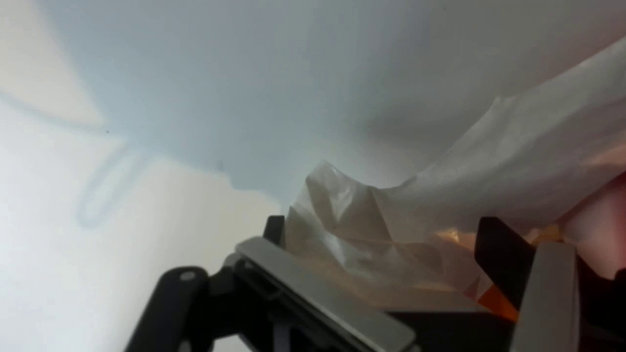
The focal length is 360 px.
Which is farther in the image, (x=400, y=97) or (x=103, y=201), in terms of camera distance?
(x=103, y=201)

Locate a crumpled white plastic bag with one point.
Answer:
(513, 185)

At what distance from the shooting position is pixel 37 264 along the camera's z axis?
9.10 inches

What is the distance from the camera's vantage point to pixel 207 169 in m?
0.17

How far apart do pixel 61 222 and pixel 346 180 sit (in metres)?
0.16

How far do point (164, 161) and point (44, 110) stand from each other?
52mm

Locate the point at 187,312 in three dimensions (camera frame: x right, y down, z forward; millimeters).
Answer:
(-30, 32, 86)

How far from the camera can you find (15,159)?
0.17m

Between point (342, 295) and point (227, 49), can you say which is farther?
point (227, 49)

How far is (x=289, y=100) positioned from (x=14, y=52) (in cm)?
10.6

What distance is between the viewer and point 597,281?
114 millimetres

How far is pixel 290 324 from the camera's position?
92mm

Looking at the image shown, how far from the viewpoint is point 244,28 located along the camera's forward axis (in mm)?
128

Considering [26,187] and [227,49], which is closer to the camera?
[227,49]

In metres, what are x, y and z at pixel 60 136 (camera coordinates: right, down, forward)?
(-0.115, -0.019, 0.163)

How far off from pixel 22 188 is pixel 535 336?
0.749ft

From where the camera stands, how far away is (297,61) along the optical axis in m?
0.14

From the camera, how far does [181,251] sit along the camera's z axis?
0.22 m
